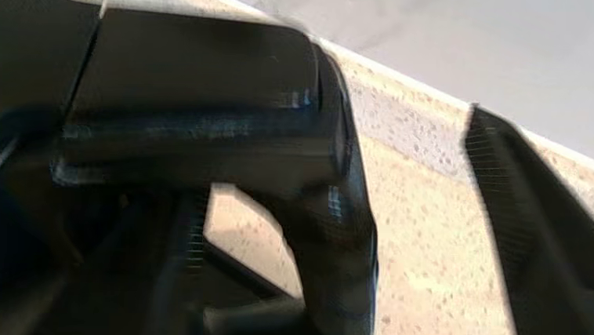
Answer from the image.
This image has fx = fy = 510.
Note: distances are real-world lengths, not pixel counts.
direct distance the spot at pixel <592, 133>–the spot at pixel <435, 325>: 129 mm
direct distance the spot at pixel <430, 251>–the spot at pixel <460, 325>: 41 mm
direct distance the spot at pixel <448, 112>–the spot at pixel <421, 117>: 16 mm
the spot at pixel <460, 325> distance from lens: 246 mm
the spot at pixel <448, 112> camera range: 280 mm
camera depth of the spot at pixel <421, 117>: 287 mm
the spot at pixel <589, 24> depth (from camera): 230 mm
